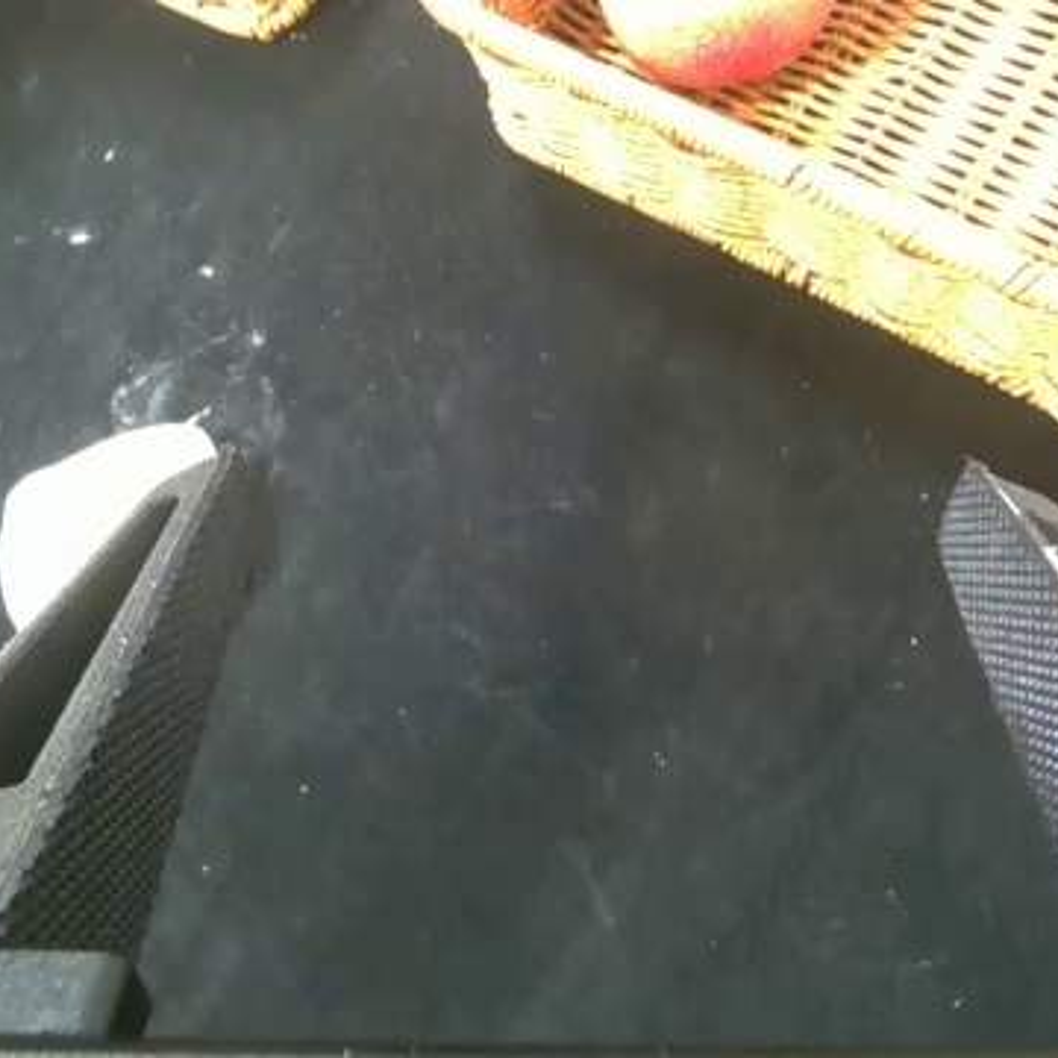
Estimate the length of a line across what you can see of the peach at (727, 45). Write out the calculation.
Actual span ~ 5.2 cm
Edges: (624, 45), (809, 45)
Apparent span = 809 - 624 = 185 px
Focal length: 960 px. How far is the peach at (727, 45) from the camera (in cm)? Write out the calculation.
Depth = focal length * actual span / apparent span = 960 * 5.2 / 185 = 27.0 cm
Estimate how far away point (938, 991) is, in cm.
24.0
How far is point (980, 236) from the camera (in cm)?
20.5
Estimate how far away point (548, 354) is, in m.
0.308
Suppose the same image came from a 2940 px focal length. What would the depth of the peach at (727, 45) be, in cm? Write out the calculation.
Depth = focal length * actual span / apparent span = 2940 * 5.2 / 185 = 82.6 cm
